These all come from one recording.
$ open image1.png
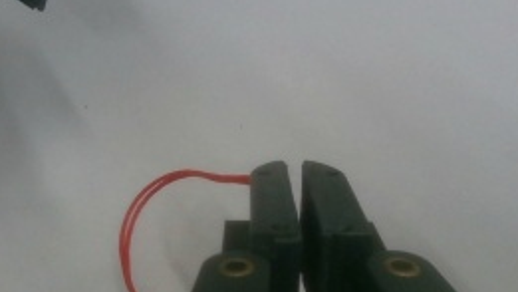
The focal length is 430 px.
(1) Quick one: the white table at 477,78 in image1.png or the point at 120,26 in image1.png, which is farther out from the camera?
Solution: The point at 120,26 in image1.png.
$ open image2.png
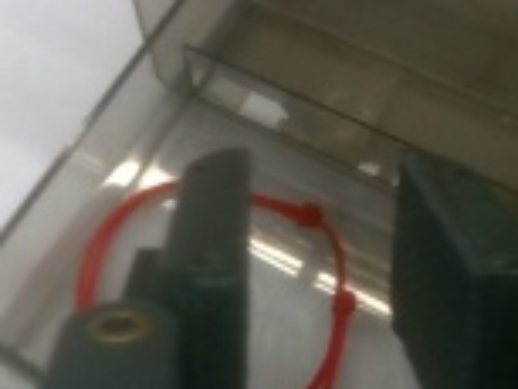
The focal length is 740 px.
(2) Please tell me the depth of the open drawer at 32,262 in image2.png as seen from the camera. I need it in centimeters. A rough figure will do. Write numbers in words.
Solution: Fifteen centimetres.
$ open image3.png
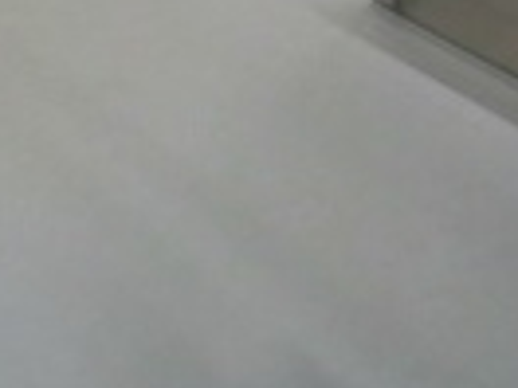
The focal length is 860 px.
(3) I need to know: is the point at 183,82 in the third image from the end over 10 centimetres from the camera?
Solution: Yes.
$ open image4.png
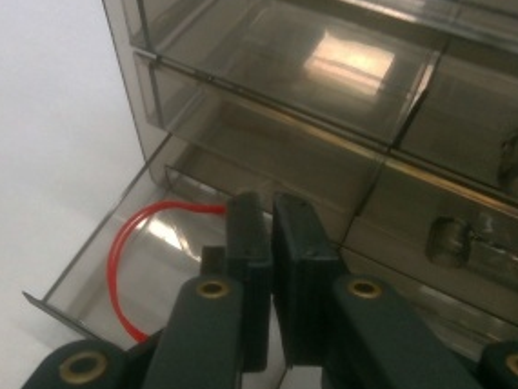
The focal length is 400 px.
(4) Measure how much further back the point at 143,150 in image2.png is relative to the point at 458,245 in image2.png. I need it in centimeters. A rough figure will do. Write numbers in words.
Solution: Nine centimetres.
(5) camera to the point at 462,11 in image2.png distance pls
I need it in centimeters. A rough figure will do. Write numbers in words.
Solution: Eleven centimetres.
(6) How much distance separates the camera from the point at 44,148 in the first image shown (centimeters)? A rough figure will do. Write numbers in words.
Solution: Eighteen centimetres.
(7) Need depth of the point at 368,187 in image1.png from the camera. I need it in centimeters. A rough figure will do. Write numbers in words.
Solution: Sixteen centimetres.
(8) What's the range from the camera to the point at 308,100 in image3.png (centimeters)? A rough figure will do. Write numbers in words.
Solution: Nineteen centimetres.
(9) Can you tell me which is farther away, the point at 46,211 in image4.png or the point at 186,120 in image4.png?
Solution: The point at 46,211 in image4.png.
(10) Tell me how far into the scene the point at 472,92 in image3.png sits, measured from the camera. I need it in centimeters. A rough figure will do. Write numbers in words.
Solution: Nineteen centimetres.
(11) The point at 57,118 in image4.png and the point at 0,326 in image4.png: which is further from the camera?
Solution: The point at 57,118 in image4.png.
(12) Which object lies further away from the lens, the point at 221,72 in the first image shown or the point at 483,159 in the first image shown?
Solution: The point at 221,72 in the first image shown.
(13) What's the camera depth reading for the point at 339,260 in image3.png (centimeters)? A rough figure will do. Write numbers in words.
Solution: Seventeen centimetres.
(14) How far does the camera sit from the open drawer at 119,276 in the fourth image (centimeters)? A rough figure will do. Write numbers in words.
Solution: Fifteen centimetres.
